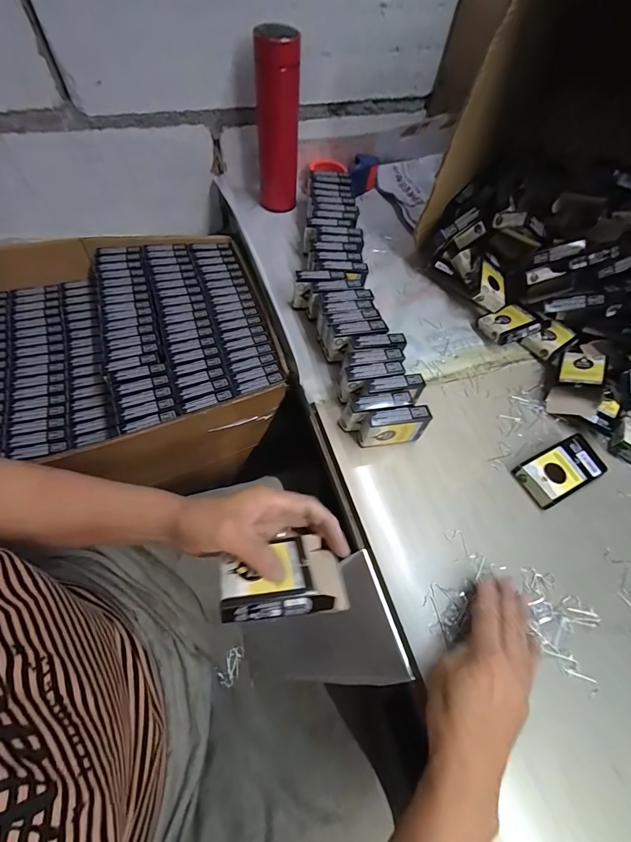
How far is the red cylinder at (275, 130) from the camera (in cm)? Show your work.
Edges: (275, 22), (275, 212)
Real size: about 29.6 cm
Size in the image = 212 - 22 = 190 px
Focal length: about 370 px
Depth = focal length * real size / size in the image = 370 * 29.6 / 190 = 57.6 cm
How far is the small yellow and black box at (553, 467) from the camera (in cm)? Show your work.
Edges: (525, 491), (593, 449)
Real size: about 9.4 cm
Size in the image = sqrt((593 - 525)^2 + (491 - 449)^2) = 80 px
Depth = focal length * real size / size in the image = 370 * 9.4 / 80 = 43.5 cm
